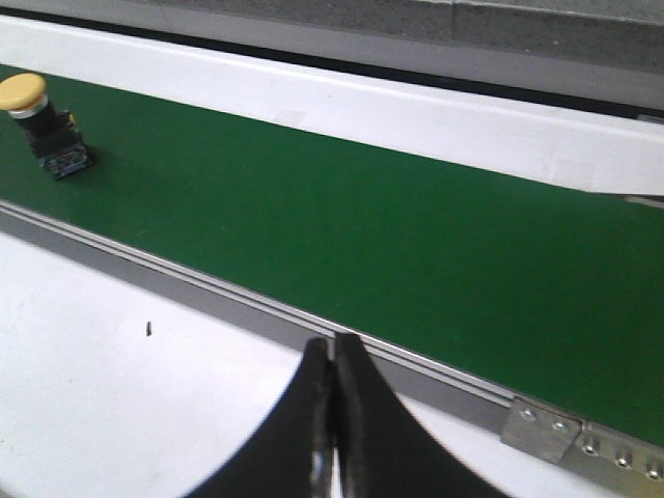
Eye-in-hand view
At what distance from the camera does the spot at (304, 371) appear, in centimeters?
Its depth is about 9.6 centimeters.

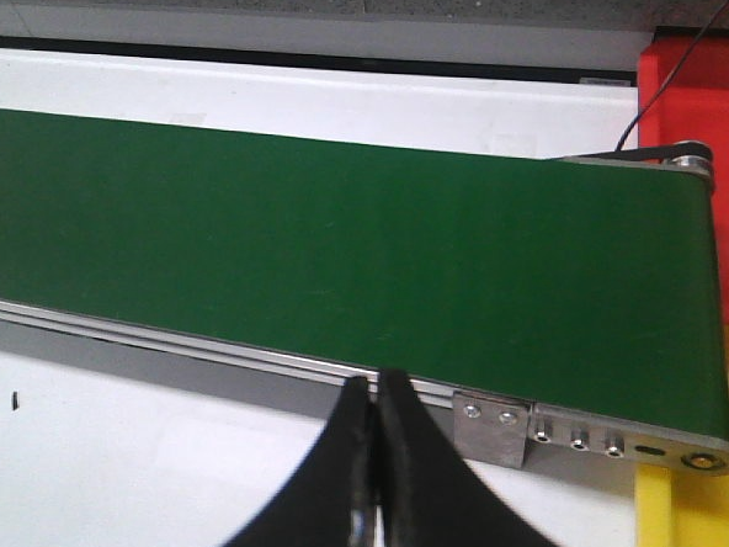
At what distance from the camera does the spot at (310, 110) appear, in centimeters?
Its depth is about 50.9 centimeters.

